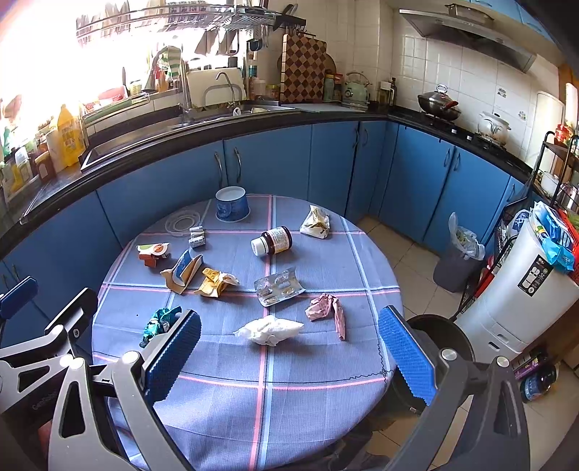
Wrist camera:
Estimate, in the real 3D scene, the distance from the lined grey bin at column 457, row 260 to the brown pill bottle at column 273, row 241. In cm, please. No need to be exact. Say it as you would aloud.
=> one hundred nine centimetres
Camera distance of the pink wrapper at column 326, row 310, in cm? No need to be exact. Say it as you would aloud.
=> thirty-two centimetres
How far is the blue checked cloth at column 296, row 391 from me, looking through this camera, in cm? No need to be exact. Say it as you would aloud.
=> twenty-four centimetres
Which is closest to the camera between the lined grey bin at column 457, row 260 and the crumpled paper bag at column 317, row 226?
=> the crumpled paper bag
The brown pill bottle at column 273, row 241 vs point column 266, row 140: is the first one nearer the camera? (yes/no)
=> yes
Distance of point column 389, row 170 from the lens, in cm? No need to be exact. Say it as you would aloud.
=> one hundred twenty-nine centimetres
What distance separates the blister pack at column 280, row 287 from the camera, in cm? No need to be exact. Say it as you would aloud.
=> thirty-six centimetres
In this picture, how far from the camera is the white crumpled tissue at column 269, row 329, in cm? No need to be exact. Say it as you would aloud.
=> twenty-seven centimetres
